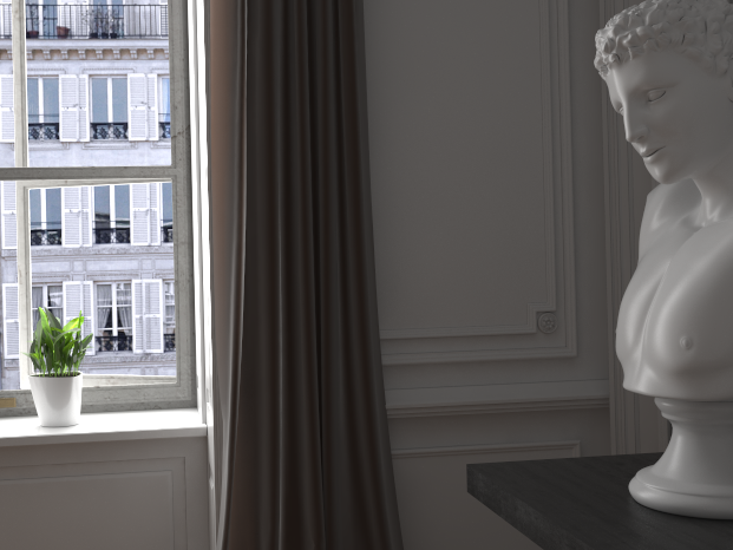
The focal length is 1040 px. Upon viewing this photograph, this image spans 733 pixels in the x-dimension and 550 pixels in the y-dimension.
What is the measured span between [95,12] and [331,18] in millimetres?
3836

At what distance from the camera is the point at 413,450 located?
9.68 feet

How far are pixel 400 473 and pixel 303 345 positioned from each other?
1.68 ft

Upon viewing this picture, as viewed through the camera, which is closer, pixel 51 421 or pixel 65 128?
pixel 51 421

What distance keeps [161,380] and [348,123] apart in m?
1.36

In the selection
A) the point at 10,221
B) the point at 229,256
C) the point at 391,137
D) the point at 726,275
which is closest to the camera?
the point at 726,275

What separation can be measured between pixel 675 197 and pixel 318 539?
128 centimetres

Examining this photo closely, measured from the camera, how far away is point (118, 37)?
244 inches

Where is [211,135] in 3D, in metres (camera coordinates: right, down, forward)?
(-0.41, -0.37, 2.72)

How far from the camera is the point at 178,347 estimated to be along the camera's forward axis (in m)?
3.47

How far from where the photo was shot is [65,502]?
10.2ft

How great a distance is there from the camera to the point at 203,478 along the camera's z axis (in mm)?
3191

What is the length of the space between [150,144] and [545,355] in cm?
383

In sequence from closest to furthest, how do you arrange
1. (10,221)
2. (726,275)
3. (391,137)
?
(726,275)
(391,137)
(10,221)

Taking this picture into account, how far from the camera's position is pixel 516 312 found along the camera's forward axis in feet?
9.90

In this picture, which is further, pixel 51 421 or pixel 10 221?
pixel 10 221

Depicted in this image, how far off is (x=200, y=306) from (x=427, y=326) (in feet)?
2.35

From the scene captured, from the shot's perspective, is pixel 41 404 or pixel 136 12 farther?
pixel 136 12

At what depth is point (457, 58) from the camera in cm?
296

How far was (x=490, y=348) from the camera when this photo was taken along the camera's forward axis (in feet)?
9.86

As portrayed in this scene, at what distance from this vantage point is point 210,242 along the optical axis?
111 inches

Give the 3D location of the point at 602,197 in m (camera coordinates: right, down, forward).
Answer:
(0.69, -0.23, 3.07)

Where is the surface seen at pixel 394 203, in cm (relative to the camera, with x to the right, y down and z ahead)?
(8, -20, 294)
